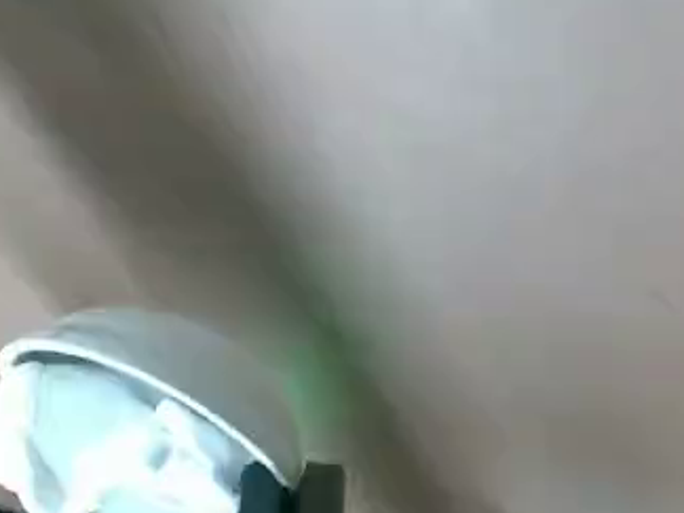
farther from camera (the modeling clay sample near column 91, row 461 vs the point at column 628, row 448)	The point at column 628, row 448.
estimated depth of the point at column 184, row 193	45.6 cm.
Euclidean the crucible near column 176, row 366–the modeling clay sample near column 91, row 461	3.2 cm.
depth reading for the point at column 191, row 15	35.7 cm.
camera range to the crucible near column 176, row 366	15.0 cm.
